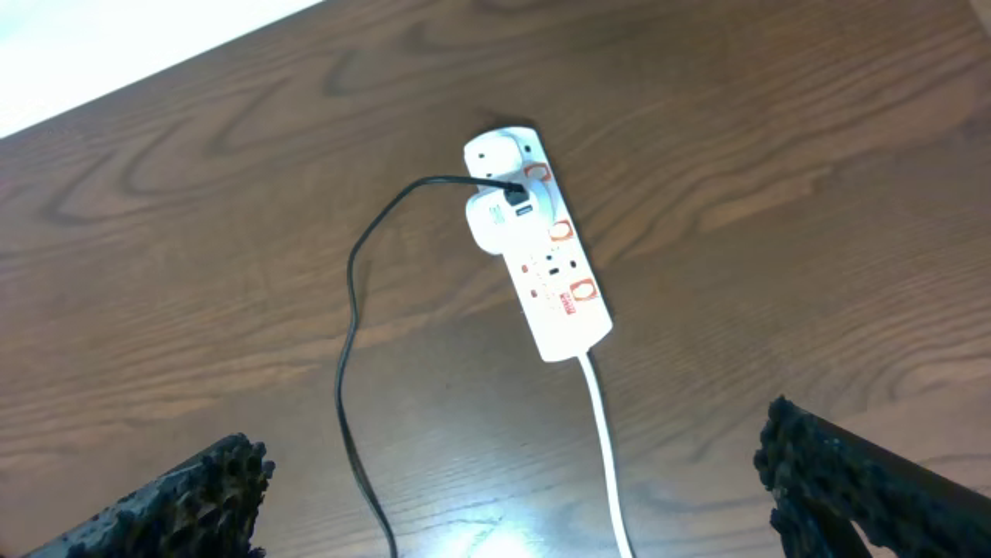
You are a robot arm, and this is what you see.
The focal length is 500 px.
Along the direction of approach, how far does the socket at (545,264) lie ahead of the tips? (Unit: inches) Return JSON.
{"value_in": 12.6}
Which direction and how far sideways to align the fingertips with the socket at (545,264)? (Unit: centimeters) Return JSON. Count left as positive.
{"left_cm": -4.4}
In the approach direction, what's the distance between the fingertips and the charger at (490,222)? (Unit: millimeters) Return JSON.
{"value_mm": 314}
